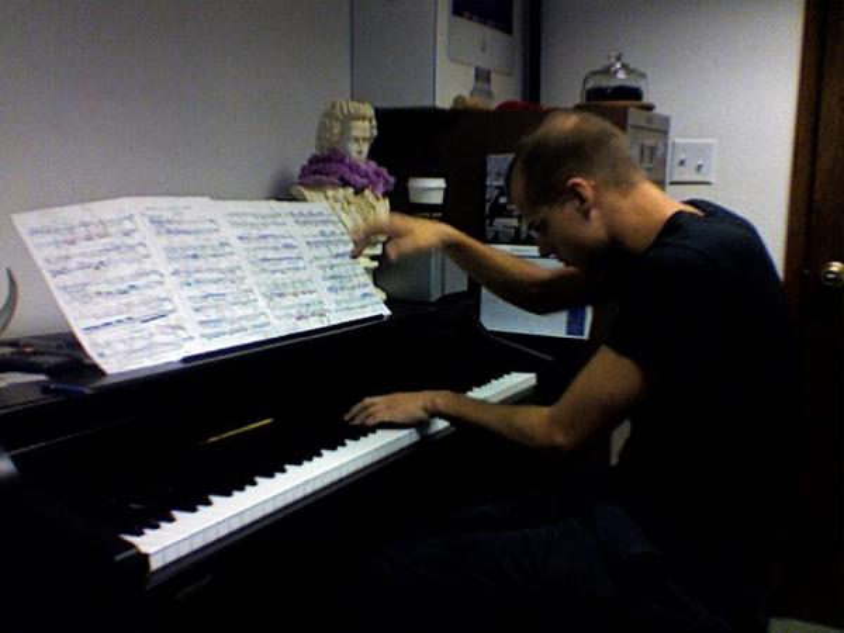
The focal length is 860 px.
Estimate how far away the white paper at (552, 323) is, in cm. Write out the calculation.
Opposite edges: (478, 307), (592, 307)
Real size ≈ 28.8 cm
Apparent size = 592 − 478 = 114 px
Depth = focal length × real size ÷ apparent size = 860 × 28.8 ÷ 114 = 217.3 cm
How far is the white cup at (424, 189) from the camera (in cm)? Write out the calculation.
Opposite edges: (407, 189), (445, 189)
Real size ≈ 9.2 cm
Apparent size = 445 − 407 = 38 px
Depth = focal length × real size ÷ apparent size = 860 × 9.2 ÷ 38 = 208.2 cm
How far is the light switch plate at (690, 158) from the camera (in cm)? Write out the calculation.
Opposite edges: (669, 161), (716, 161)
Real size ≈ 13.4 cm
Apparent size = 716 − 669 = 47 px
Depth = focal length × real size ÷ apparent size = 860 × 13.4 ÷ 47 = 245.2 cm
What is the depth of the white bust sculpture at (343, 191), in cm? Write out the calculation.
Opposite edges: (337, 100), (371, 276)
Real size ≈ 36.9 cm
Apparent size = √((371 − 337)² + (276 − 100)²) = 179 px
Depth = focal length × real size ÷ apparent size = 860 × 36.9 ÷ 179 = 177.3 cm
